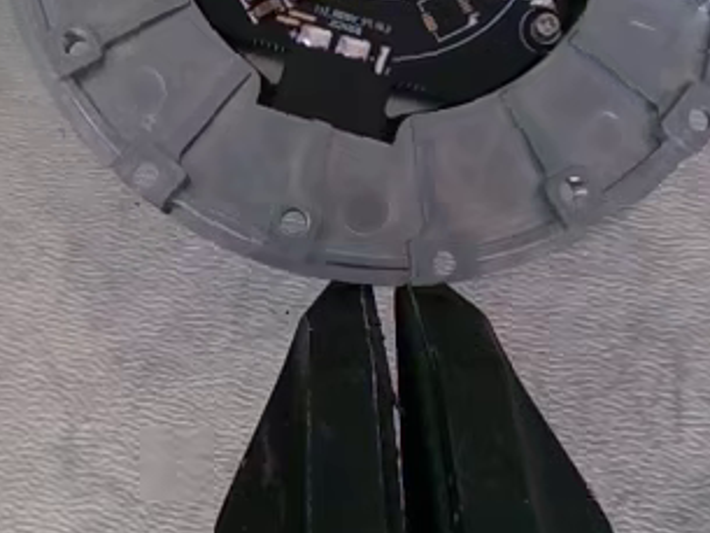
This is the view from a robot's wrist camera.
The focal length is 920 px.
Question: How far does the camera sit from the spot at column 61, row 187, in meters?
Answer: 0.145 m, roughly.

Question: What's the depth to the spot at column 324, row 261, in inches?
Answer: About 3.8 in.

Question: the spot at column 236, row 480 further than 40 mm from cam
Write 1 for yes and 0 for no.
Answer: 1

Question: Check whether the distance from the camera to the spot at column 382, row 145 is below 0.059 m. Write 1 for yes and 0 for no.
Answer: 0

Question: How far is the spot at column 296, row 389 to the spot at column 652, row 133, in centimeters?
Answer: roughly 5.1 cm

